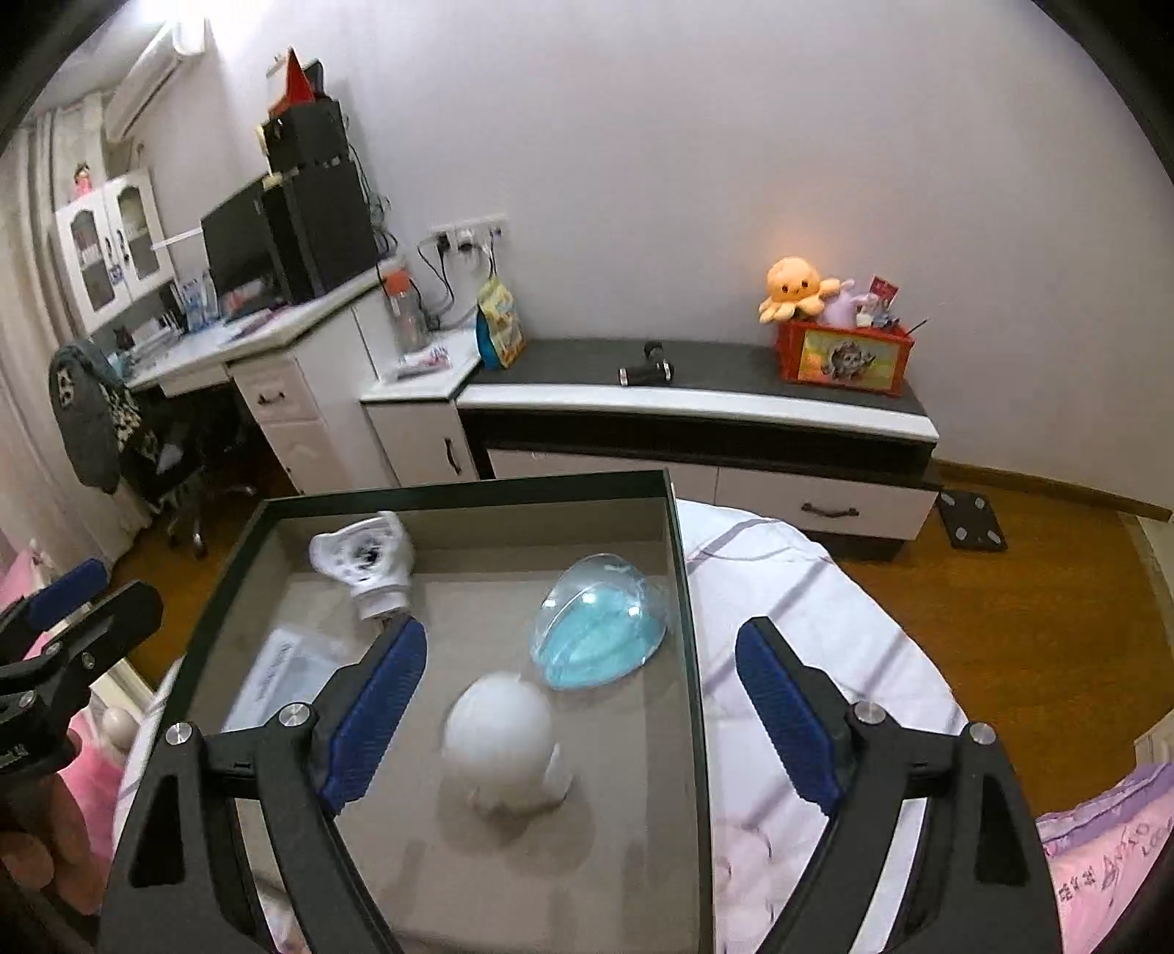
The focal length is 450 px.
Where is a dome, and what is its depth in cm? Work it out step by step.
Location: (599, 624)
Edges: (540, 678), (646, 579)
Span in the image = √((646 − 540)² + (678 − 579)²) = 145 px
True span ≈ 7.4 cm
Depth = focal length × true span ÷ span in the image = 450 × 7.4 ÷ 145 = 23.0 cm
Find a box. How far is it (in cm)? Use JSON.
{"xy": [470, 489], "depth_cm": 25.6}
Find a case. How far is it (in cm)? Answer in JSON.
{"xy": [287, 676], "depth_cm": 19.1}
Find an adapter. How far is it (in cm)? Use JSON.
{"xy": [367, 562], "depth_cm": 24.0}
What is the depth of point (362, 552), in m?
0.243
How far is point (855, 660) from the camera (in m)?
0.195
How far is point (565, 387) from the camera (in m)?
1.046
